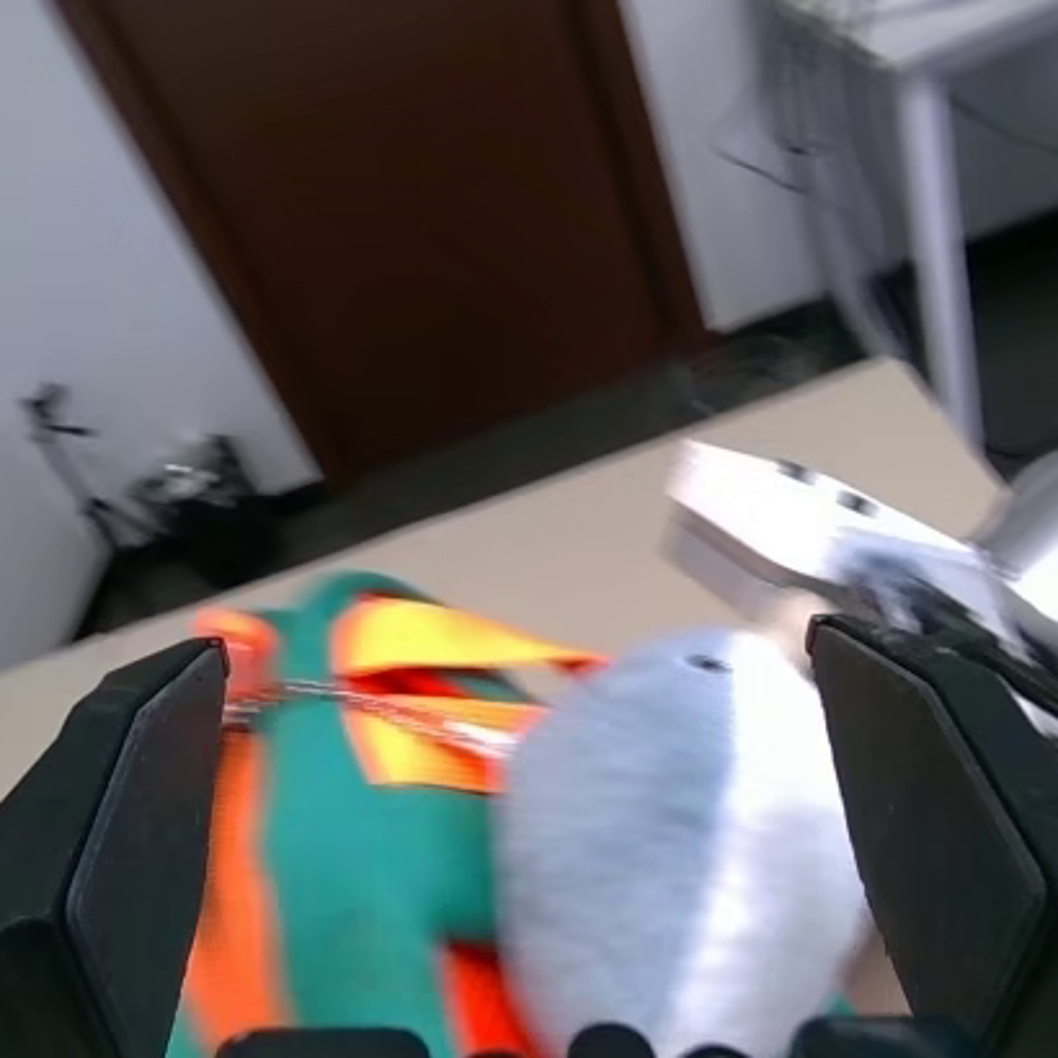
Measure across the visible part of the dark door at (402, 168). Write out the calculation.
Real size ≈ 91.5 cm
Edges: (197, 246), (636, 80)
Size in the image = √((636 − 197)² + (246 − 80)²) = 469 px
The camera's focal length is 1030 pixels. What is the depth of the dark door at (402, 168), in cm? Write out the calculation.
Distance = focal length × real size ÷ size in the image = 1030 × 91.5 ÷ 469 = 200.9 cm
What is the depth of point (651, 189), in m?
2.027
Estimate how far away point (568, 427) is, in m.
2.316
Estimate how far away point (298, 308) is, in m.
2.185
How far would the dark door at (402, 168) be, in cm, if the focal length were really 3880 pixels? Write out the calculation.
Distance = focal length × real size ÷ size in the image = 3880 × 91.5 ÷ 469 = 757.0 cm
